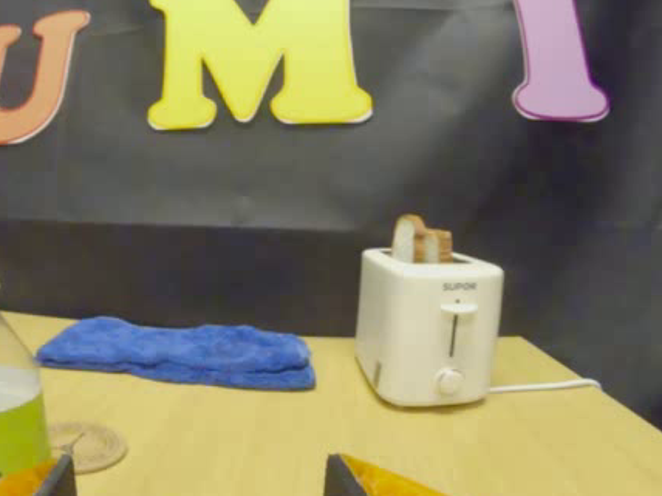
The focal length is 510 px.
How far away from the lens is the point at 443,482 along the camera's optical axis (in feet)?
1.081

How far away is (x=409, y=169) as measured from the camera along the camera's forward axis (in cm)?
68.1

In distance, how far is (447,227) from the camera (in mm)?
679

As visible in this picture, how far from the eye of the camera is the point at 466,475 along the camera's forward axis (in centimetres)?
33.9

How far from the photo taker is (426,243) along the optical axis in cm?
53.9

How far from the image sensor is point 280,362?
0.551 m

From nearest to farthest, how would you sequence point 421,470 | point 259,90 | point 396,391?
point 421,470 < point 396,391 < point 259,90

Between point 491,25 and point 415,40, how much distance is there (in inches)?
4.79

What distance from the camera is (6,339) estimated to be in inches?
6.40

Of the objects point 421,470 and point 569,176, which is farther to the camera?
point 569,176

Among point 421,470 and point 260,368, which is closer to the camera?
point 421,470

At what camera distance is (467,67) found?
652 mm

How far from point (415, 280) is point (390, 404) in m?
0.151

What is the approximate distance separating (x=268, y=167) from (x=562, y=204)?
0.431 m

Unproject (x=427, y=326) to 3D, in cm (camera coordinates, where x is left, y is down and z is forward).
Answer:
(-9.3, 8.3, 45.7)

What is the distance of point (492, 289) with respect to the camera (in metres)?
0.452

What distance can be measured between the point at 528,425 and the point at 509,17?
1.994ft

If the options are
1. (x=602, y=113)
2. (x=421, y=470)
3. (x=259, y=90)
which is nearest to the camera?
(x=421, y=470)

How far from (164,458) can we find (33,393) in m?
0.215

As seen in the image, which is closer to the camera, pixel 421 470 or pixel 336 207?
pixel 421 470

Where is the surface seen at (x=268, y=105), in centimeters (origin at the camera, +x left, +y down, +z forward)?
(8.7, -24.3, 71.5)

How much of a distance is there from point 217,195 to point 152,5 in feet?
1.410

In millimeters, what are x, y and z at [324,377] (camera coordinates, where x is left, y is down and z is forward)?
(3, 171, 564)
